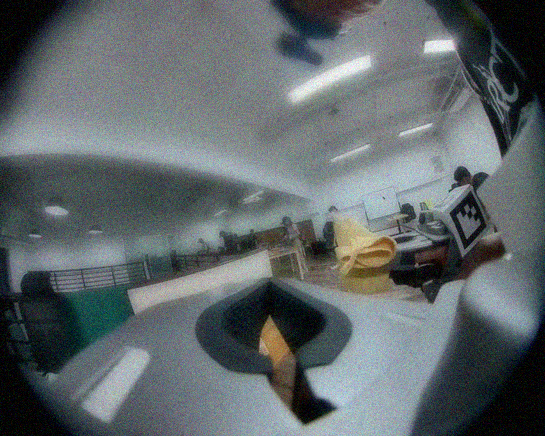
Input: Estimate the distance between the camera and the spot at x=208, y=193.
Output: Close to 440 cm.
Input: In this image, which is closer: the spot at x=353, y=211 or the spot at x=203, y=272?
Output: Closer: the spot at x=203, y=272
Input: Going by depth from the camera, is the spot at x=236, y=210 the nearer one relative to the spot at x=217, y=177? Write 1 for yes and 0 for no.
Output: 0
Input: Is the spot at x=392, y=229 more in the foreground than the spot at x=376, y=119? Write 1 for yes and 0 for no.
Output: 0
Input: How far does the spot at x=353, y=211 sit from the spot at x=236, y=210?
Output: That's roughly 490 cm.
